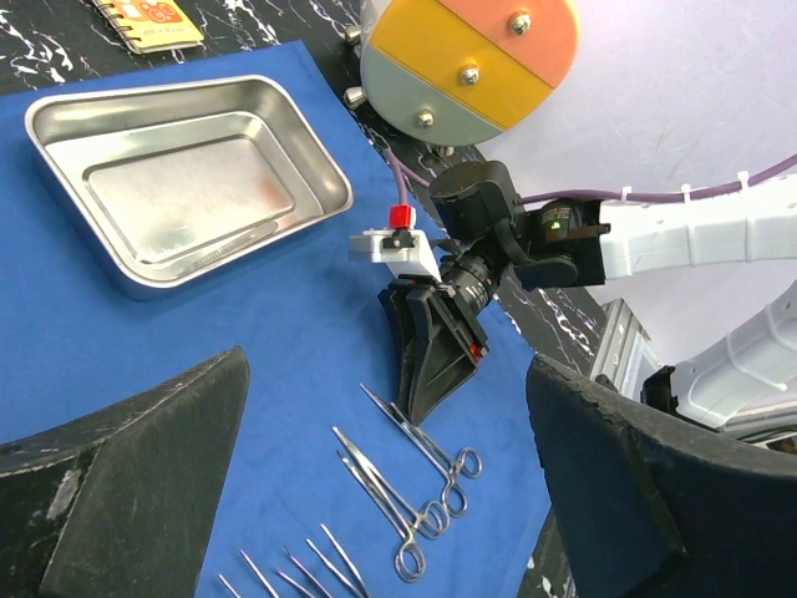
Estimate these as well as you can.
- L/R of the tray near (183, 177) w.r.t. gripper: left
- L/R of the blue cloth near (84, 348) w.r.t. gripper: left
- the tray near (183, 177) depth along approach from fingertips (meters): 0.276
